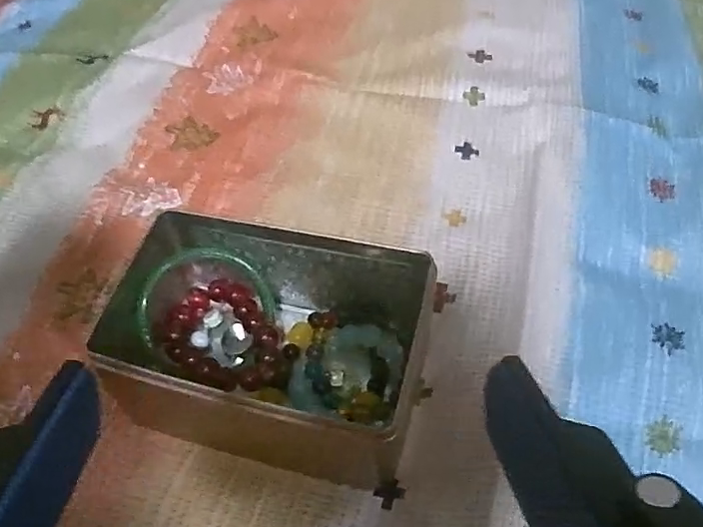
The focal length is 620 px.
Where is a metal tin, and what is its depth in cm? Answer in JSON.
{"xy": [317, 272], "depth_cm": 30.6}
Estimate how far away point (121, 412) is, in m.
0.300
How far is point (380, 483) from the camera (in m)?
0.261
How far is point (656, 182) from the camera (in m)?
0.363
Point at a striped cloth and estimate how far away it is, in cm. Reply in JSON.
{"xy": [694, 174], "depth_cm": 36.4}
